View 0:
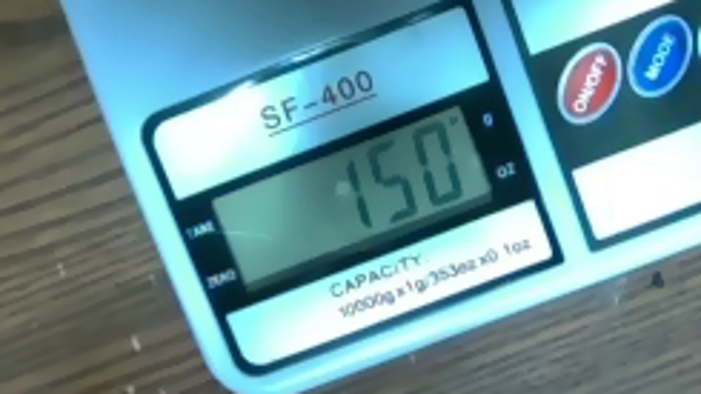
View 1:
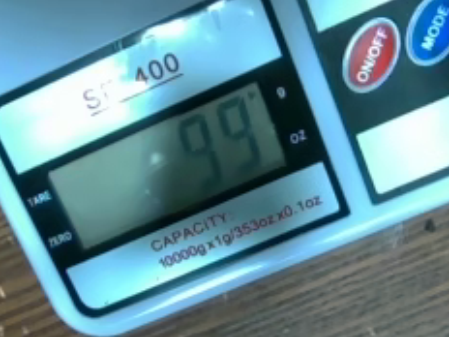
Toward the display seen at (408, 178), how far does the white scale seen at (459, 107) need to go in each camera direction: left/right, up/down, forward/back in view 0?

left: 0.4 inches / down: 0.5 inches / forward: 0.1 inches

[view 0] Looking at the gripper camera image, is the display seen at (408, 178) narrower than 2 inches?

yes

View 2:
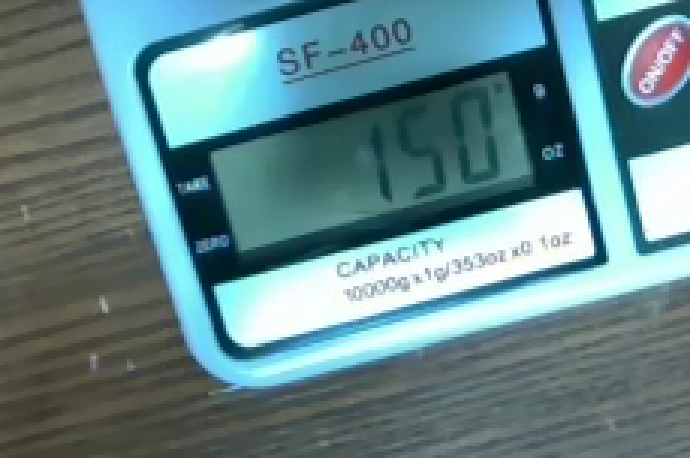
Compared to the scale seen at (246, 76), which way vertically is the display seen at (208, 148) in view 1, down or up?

down

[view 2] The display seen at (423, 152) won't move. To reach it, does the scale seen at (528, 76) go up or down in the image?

down

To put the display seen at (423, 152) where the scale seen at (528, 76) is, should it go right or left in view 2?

right

